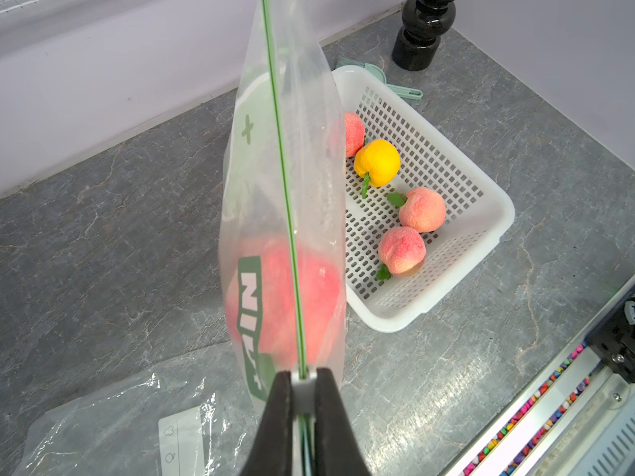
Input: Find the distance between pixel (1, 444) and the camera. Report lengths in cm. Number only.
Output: 32.0
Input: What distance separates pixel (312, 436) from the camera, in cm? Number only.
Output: 7.9
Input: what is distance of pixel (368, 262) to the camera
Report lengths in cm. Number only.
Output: 44.3
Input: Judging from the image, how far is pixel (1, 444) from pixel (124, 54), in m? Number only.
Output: 0.574
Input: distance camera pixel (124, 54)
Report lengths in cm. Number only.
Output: 44.1
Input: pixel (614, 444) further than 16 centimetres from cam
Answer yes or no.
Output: Yes.
